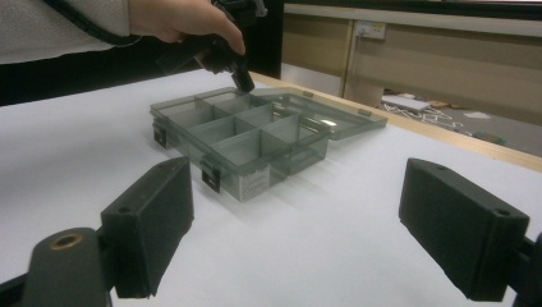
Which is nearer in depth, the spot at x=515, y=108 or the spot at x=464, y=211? The spot at x=464, y=211 is closer.
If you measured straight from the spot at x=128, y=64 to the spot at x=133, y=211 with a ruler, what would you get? roughly 0.777 m
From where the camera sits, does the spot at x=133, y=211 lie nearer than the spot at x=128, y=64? Yes
